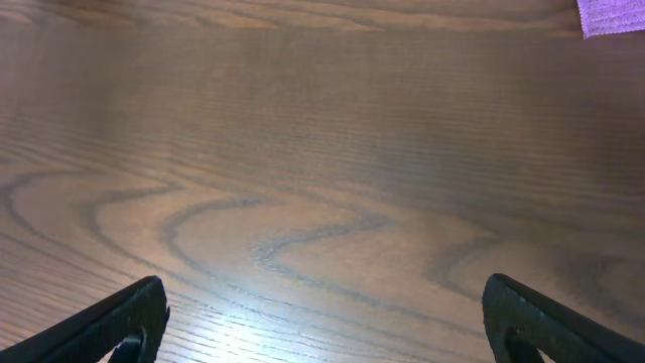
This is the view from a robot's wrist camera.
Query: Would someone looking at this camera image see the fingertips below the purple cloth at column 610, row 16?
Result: yes
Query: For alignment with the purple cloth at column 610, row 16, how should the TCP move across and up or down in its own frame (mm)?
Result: right by 228 and up by 82
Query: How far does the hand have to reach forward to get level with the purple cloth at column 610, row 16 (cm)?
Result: 21.7
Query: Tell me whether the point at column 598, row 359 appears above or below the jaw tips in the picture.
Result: below
